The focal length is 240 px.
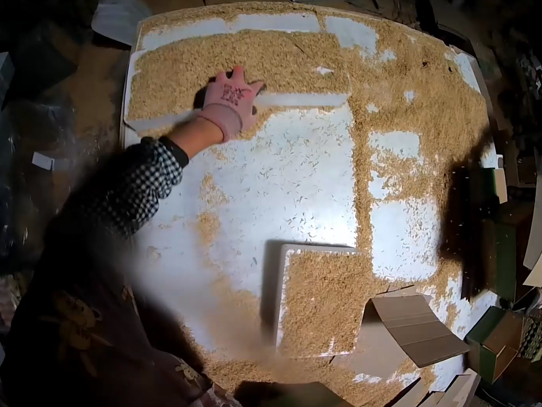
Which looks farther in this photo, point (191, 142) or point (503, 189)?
point (503, 189)

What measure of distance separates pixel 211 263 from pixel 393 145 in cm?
50.9

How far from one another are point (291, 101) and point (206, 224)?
31.7 centimetres

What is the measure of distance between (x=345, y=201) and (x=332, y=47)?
0.355m

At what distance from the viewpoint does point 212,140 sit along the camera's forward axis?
33.4 centimetres

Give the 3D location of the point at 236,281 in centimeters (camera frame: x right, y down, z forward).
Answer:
(-7.4, 16.5, 48.6)

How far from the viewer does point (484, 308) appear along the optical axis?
1.873 feet

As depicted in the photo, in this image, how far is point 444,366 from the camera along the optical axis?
540mm

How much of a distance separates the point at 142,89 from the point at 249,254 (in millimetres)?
405

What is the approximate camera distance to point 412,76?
1.722 ft

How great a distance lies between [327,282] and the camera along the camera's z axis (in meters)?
0.430

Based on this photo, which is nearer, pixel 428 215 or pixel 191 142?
pixel 191 142

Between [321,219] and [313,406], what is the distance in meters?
0.415

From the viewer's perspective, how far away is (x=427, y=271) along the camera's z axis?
1.758 feet

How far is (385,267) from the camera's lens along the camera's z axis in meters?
0.523

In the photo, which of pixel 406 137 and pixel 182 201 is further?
pixel 406 137

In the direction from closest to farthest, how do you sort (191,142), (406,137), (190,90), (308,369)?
(191,142) < (190,90) < (308,369) < (406,137)

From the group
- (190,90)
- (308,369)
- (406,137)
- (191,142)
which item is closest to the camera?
(191,142)

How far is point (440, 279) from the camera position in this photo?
0.540 meters

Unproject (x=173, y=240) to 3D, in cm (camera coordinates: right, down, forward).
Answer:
(-20.7, 7.8, 47.1)

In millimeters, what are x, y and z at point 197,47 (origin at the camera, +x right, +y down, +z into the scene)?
(-152, -309, 388)

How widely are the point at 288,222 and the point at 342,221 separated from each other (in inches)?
4.80

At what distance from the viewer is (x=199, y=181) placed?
47.8 cm
